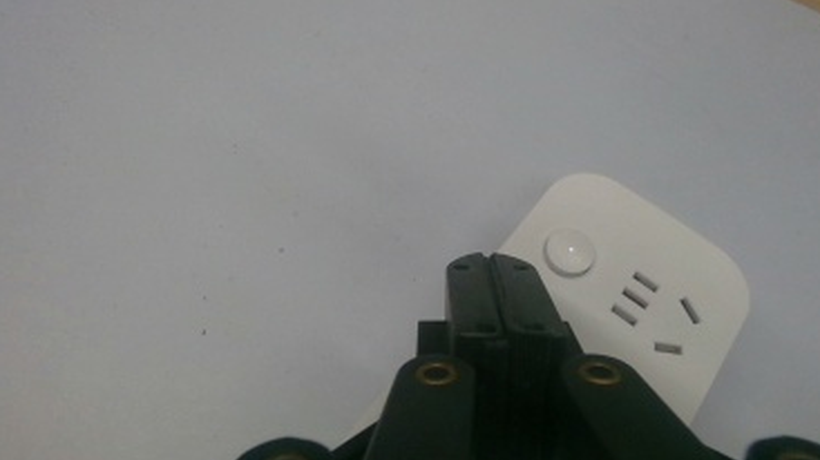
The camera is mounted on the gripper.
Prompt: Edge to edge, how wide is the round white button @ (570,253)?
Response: 1.4 cm

